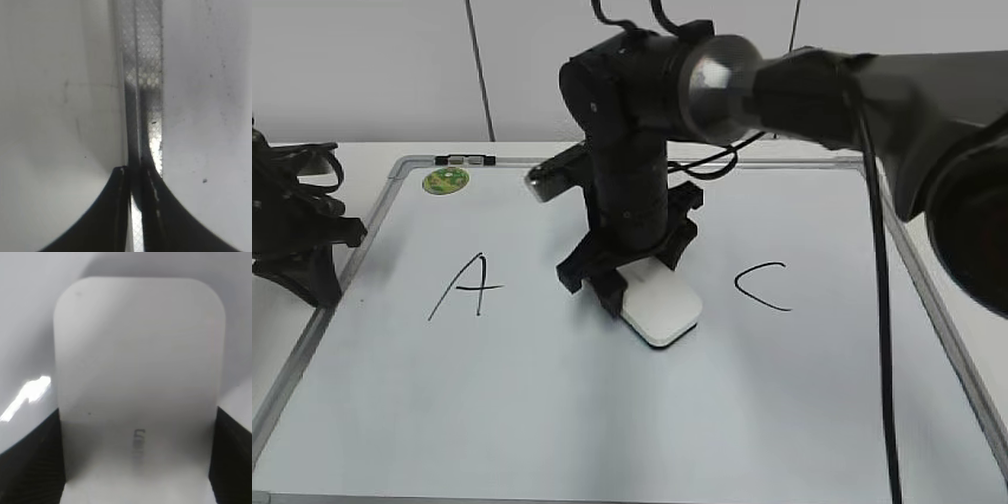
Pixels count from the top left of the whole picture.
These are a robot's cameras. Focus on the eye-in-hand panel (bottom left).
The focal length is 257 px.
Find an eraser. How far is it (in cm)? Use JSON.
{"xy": [138, 346], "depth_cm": 9.5}
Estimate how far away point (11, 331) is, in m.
0.134
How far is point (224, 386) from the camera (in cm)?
15.6
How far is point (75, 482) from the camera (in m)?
0.108
